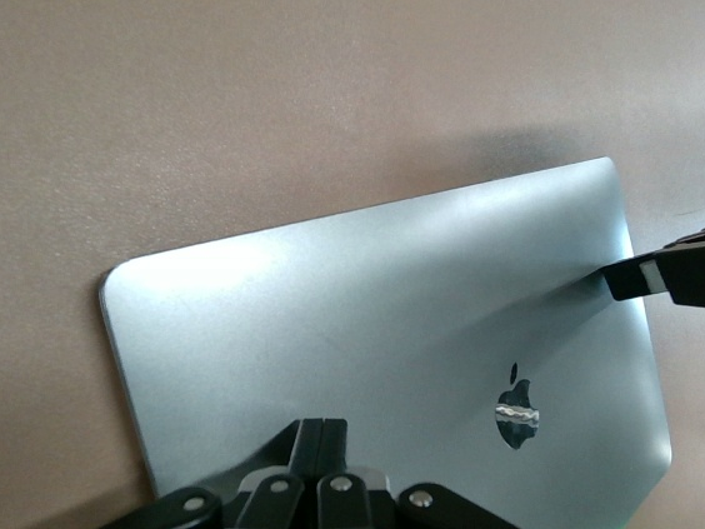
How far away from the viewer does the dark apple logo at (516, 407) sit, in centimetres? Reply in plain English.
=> The camera sees the dark apple logo at (516, 407) at a depth of 23.2 cm.
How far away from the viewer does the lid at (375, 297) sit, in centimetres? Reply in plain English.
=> The camera sees the lid at (375, 297) at a depth of 18.5 cm.
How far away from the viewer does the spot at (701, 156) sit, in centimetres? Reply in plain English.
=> The camera sees the spot at (701, 156) at a depth of 43.4 cm.
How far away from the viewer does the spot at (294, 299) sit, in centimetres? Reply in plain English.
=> The camera sees the spot at (294, 299) at a depth of 16.4 cm.
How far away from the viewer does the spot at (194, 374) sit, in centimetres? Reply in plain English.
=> The camera sees the spot at (194, 374) at a depth of 14.2 cm.
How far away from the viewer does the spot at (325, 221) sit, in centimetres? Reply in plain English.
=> The camera sees the spot at (325, 221) at a depth of 17.5 cm.
